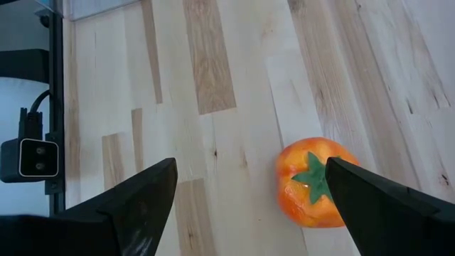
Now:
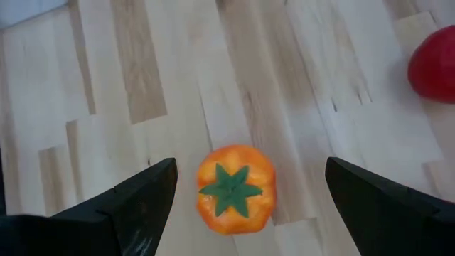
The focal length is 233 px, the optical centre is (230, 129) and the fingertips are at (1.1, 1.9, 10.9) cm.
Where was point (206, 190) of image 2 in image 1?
[299, 178]
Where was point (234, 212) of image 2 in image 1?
[327, 202]
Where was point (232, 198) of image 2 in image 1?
[323, 187]
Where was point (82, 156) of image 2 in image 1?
[146, 144]
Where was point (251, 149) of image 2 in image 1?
[335, 142]
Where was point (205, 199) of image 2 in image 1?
[289, 188]
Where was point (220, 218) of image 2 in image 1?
[312, 207]
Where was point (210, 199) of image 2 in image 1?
[304, 187]
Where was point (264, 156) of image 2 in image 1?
[347, 150]
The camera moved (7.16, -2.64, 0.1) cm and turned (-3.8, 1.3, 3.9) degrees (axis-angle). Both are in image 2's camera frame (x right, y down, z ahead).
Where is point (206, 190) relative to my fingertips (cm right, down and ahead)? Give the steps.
In image 1: (299, 178)
Lens distortion: small
Without the rotation = (299, 178) rotated by (3.8, -1.3, -3.9) degrees = (295, 157)
Disparity in x = 295 - 206 = 89 px
Pixels from centre = 295 - 230 = 65 px
Depth = (focal length · move right - pixels from centre · move ahead) / disparity = (233 · 7.16 - 65 · 0.1) / 89 = (1668.28 - 6.5) / 89 = 1661.78 / 89 = 18.7 cm
Right of the camera = (x - centre x) · depth / focal length = (206 - 230) · 18.7 / 233 = -1.9 cm
Down from the camera = (y - centre y) · depth / focal length = (190 - 129) · 18.7 / 233 = 4.9 cm
From the fingertips = (right, down, depth) - fingertips = (-1.9, 4.9, 18.7) - (1.1, 1.9, 10.9) = (-3.0, 3.0, 7.8) cm
If I closed now, would that point be between the fingertips? no
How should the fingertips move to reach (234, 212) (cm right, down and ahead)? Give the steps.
In image 1: (327, 202)
Lens distortion: small
Without the rotation = (327, 202) rotated by (3.8, -1.3, -3.9) degrees = (323, 178)
Disparity in x = 323 - 234 = 89 px
Pixels from centre = 323 - 230 = 93 px
Depth = (focal length · move right - pixels from centre · move ahead) / disparity = (233 · 7.16 - 93 · 0.1) / 89 = (1668.28 - 9.3) / 89 = 1658.98 / 89 = 18.6 cm
Right of the camera = (x - centre x) · depth / focal length = (234 - 230) · 18.6 / 233 = 0.3 cm
Down from the camera = (y - centre y) · depth / focal length = (212 - 129) · 18.6 / 233 = 6.6 cm
From the fingertips = (right, down, depth) - fingertips = (0.3, 6.6, 18.6) - (1.1, 1.9, 10.9) = (-0.8, 4.7, 7.7) cm
If I closed now, would that point be between the fingertips? no
